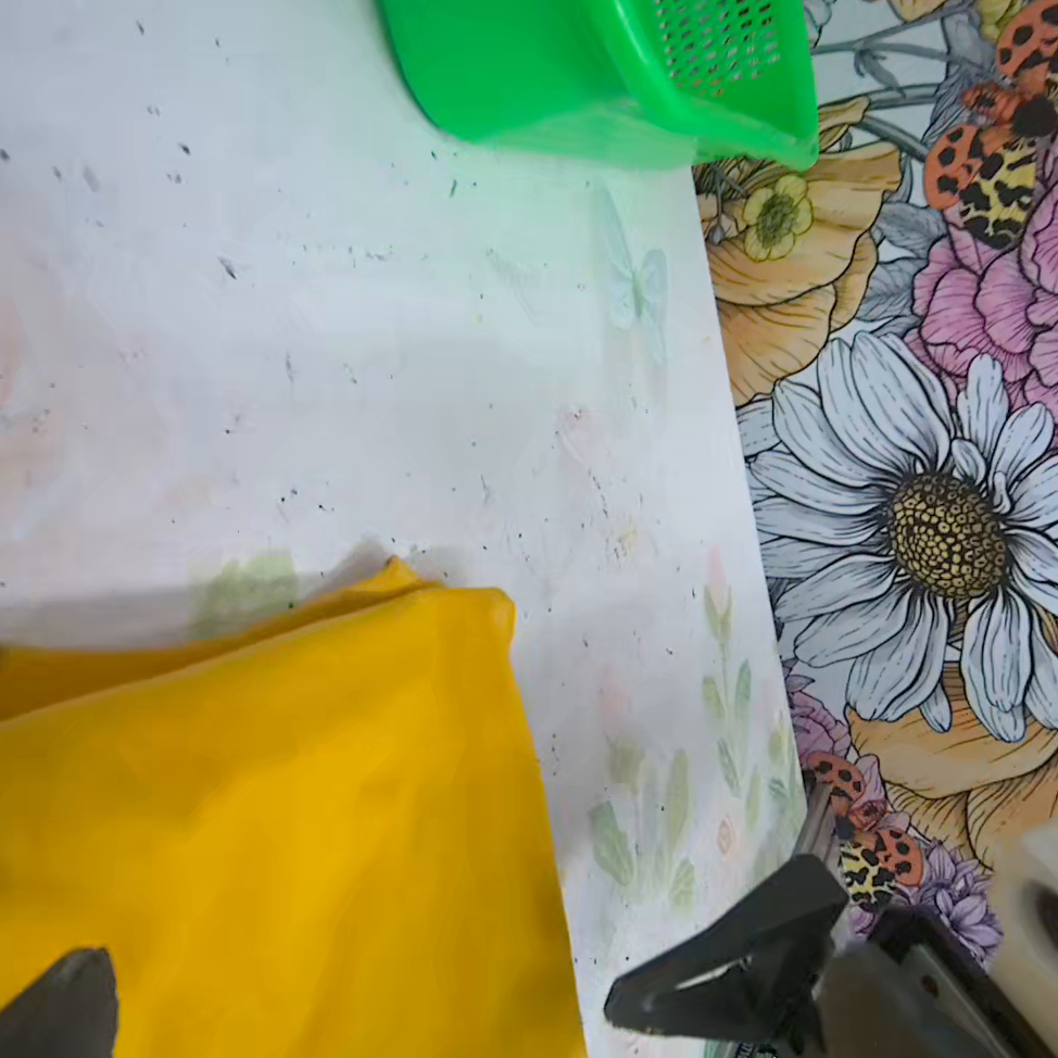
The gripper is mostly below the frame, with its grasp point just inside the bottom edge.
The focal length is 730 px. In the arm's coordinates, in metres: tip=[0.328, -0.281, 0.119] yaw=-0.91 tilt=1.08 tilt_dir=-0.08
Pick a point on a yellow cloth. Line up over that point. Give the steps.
Yellow cloth: at (256, 810)
Where the gripper would land: (150, 929)
Error right in the image ≈ 0.021 m
Error up in the image ≈ 0.019 m
Image right, in the arm's axes = (cos(yaw), sin(yaw)) = (cos(-0.91), sin(-0.91)) = (0.614, -0.790)
Image up, in the arm's axes = (-sin(yaw), cos(yaw)) = (0.790, 0.614)
Move = error right × image right + error up × image up = 0.021 × (0.614, -0.790) + 0.019 × (0.790, 0.614) = (0.028, -0.005) m
Target = tip + move = (0.328, -0.281) + (0.028, -0.005) = (0.356, -0.286) m
Length of the move = √(0.028² + (-0.005)²) = 0.028 m
Lined up already (within 0.02 m)? 0.028 ≥ 0.02, so no
